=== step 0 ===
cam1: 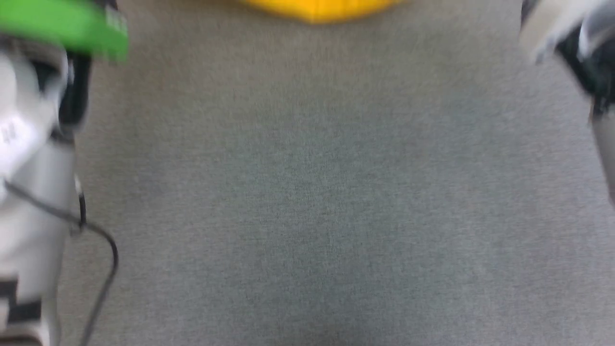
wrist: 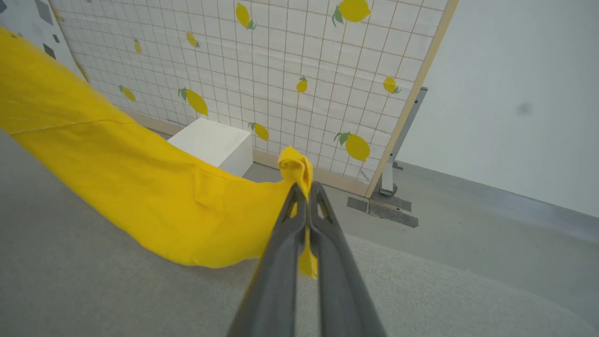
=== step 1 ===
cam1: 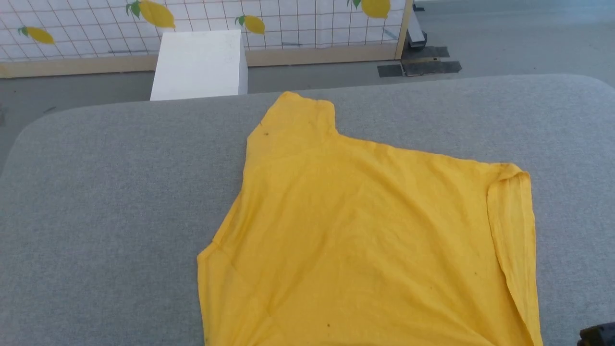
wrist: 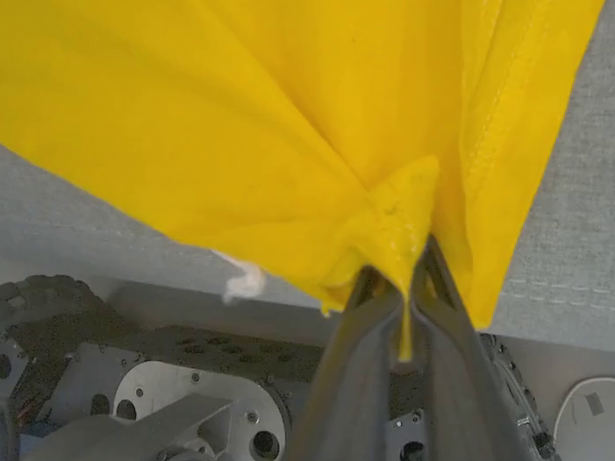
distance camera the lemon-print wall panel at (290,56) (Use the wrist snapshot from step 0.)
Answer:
62.5 cm
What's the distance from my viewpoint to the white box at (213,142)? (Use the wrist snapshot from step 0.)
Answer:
77.7 cm
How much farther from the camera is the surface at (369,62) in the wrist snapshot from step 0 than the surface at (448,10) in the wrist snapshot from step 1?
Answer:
46.0 cm
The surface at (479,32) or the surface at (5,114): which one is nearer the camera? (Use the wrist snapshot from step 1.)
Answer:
the surface at (479,32)
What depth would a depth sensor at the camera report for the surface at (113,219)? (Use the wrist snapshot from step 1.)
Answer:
17.7 cm
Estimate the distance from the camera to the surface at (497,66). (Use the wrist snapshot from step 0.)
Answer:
63.9 cm
